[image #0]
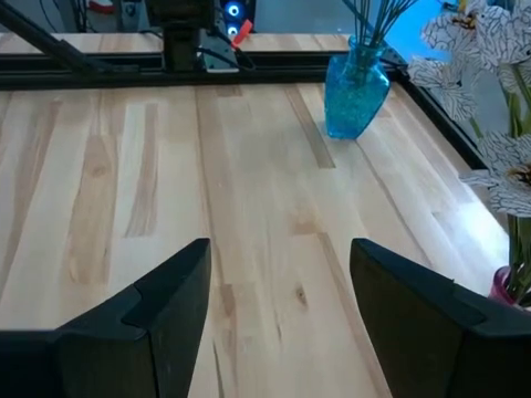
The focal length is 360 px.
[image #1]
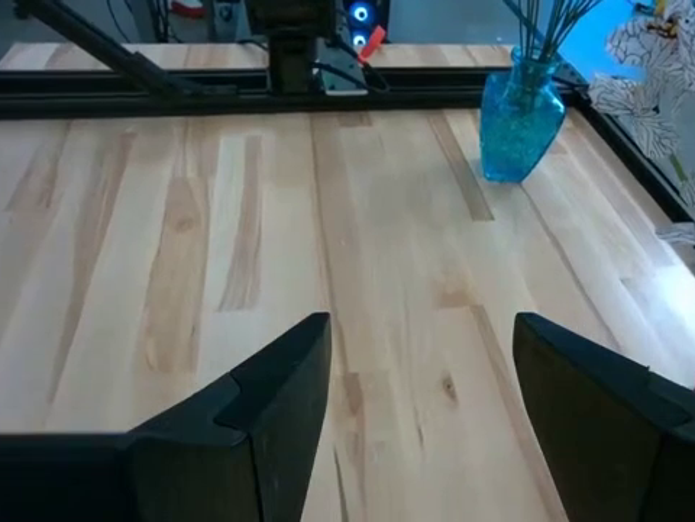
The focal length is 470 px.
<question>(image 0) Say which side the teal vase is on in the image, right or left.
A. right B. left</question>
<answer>A</answer>
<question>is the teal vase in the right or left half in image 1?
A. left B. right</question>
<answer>B</answer>
